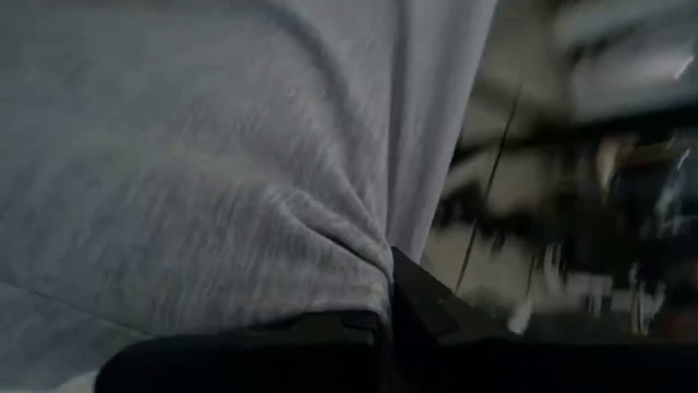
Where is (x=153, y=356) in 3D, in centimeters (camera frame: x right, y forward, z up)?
(-2.0, 3.5, -1.6)

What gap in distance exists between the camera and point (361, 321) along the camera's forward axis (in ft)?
0.20

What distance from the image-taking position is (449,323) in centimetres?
6.1

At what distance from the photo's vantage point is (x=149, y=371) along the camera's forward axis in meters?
0.04

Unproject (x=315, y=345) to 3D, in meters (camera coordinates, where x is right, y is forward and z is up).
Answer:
(-0.004, 0.035, -0.014)

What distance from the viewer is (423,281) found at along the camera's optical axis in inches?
3.08

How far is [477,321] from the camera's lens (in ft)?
0.20

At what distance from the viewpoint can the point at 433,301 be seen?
2.71 inches

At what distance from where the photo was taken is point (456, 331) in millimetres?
57

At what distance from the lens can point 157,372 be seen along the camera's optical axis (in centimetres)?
3.6

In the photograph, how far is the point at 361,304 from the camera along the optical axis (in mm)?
68
